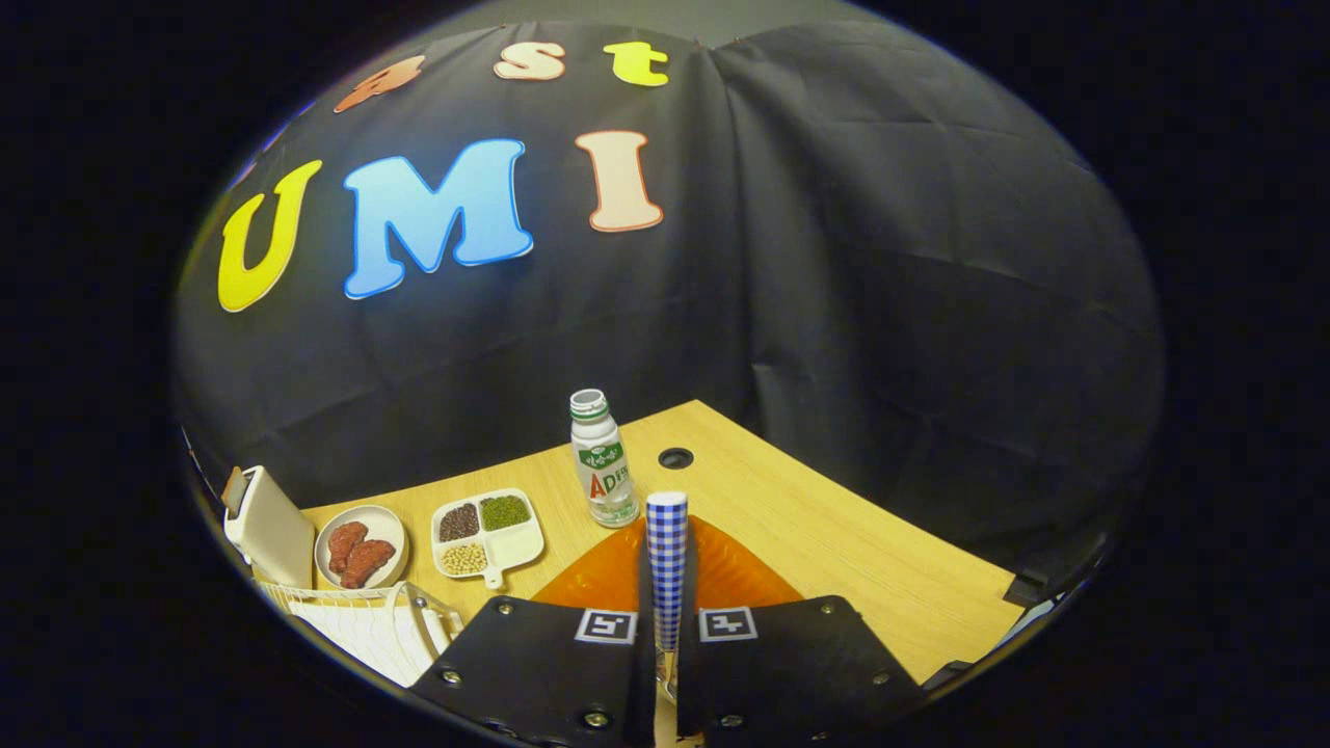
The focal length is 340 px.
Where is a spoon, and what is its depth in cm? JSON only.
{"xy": [666, 565], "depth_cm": 9.9}
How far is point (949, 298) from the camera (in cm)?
47.1
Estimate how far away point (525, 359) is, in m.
0.589
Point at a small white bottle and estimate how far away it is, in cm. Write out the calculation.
Location: (602, 457)
Edge pixels: (575, 465), (625, 452)
Apparent size = √((625 - 575)² + (465 - 452)²) = 52 px
True size ≈ 5.2 cm
Distance from the camera = focal length · true size / apparent size = 340 · 5.2 / 52 = 34.0 cm
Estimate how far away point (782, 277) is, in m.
0.731
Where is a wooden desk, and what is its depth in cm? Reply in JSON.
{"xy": [852, 540], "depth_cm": 31.4}
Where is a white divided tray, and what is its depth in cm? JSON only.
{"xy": [520, 542], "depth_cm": 33.2}
